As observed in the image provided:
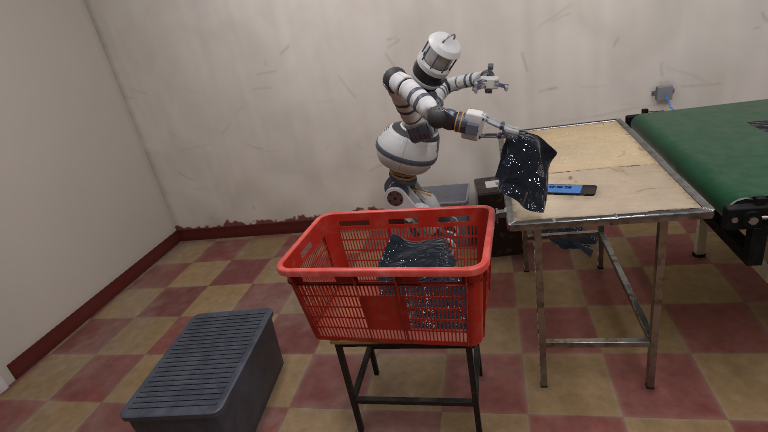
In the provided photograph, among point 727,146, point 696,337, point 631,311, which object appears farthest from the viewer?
point 631,311

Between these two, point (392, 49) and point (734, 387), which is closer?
point (734, 387)

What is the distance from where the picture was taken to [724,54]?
253.7cm

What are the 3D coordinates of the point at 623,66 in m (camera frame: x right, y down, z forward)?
(1.372, -0.857, 2.656)

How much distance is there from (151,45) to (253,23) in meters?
0.773

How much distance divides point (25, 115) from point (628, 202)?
3.104 metres

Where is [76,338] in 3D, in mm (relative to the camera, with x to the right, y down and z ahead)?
(-1827, 728, 2754)

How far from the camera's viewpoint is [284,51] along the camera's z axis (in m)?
2.987

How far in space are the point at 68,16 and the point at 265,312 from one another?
2.433 metres

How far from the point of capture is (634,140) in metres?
1.926

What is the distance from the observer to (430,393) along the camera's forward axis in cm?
189.9

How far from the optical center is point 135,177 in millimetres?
3416

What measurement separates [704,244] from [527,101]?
1.232m

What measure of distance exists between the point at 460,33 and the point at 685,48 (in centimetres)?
123.6

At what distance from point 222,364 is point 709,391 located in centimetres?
182.0

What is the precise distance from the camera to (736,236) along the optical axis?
1416mm

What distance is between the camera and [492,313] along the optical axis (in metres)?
2.292

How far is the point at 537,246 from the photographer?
61.58 inches

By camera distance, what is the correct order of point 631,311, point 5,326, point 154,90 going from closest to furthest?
point 631,311, point 5,326, point 154,90

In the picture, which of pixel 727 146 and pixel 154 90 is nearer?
pixel 727 146

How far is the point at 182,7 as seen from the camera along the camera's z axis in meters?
2.987

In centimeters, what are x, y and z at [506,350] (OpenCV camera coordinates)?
(54.1, 59.3, 204.5)

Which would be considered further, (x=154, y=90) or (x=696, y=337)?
(x=154, y=90)
